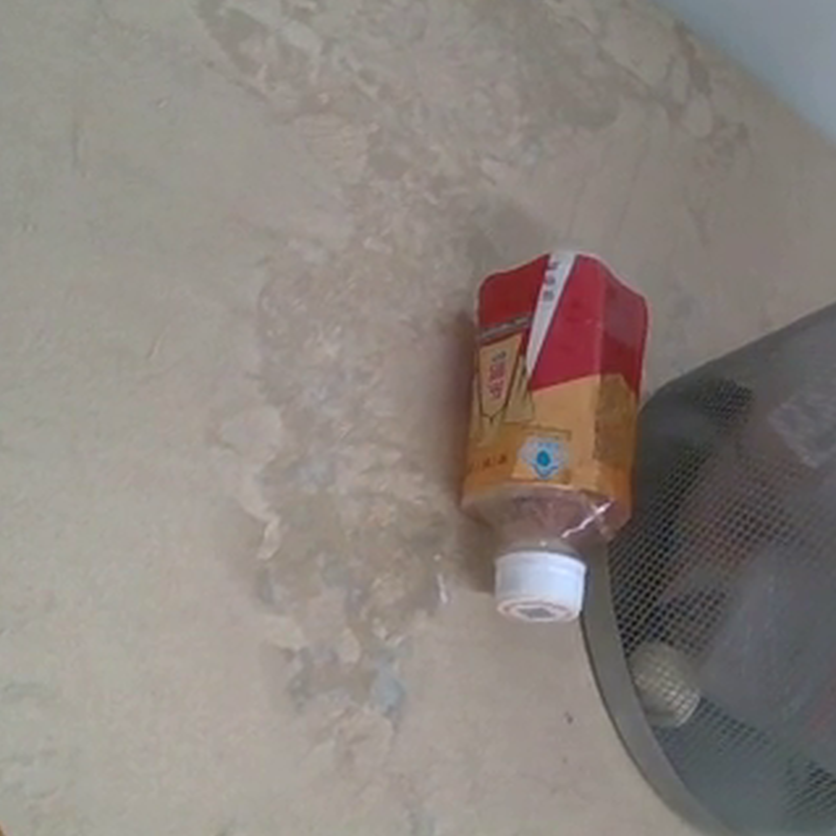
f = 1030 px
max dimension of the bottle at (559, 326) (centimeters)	13.0
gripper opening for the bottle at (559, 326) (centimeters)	5.7
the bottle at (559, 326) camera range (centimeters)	35.7
